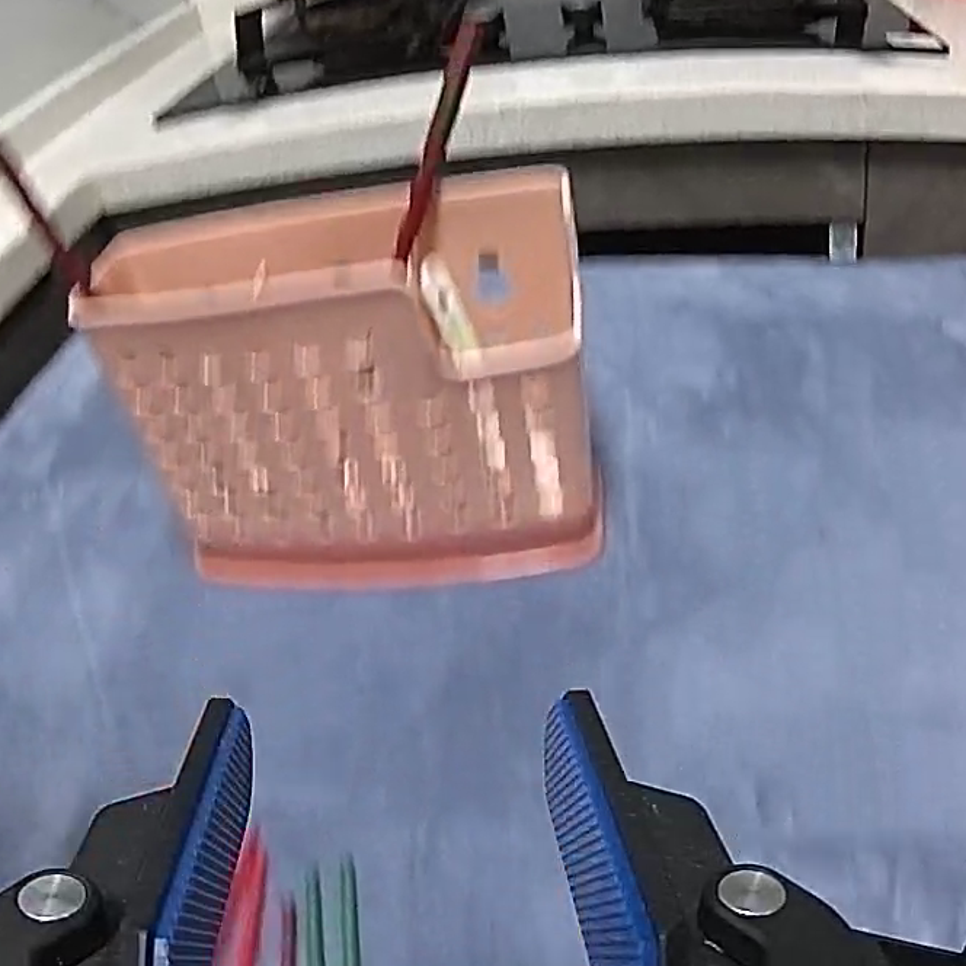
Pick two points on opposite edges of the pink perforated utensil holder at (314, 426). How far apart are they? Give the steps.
True size ≈ 16.2 cm
Edge pixels: (312, 198), (361, 585)
Apparent size = √((361 − 312)² + (585 − 198)²) = 390 px
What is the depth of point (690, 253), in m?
0.713
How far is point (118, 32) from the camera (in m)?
1.011
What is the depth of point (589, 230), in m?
0.718
